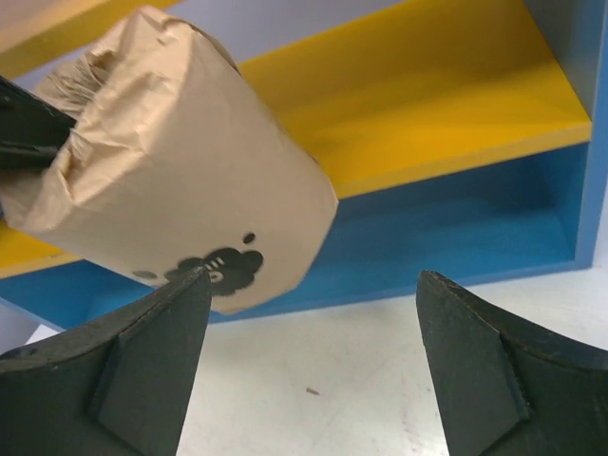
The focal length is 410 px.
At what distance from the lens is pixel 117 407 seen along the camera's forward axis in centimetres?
8.3

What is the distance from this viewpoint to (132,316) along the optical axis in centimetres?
9.8

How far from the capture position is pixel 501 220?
0.331 metres

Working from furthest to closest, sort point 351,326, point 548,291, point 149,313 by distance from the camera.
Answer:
1. point 351,326
2. point 548,291
3. point 149,313

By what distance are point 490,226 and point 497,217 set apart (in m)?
0.011

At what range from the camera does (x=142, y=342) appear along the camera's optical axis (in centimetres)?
9.4

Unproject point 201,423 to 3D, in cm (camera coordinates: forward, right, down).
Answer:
(34.7, -8.5, 16.3)

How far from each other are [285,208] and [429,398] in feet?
0.617

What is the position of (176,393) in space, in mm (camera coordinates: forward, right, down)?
(115, -35, 46)

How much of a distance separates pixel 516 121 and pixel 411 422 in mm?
206

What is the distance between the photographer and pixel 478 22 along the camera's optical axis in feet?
0.934

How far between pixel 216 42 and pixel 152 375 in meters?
0.127

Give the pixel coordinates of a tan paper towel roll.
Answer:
[178,171]

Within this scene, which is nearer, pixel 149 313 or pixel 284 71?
pixel 149 313

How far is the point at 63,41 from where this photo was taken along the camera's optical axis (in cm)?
18.5

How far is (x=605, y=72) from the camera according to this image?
0.575 feet

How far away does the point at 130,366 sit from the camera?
0.288ft

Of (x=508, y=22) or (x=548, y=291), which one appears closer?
(x=508, y=22)
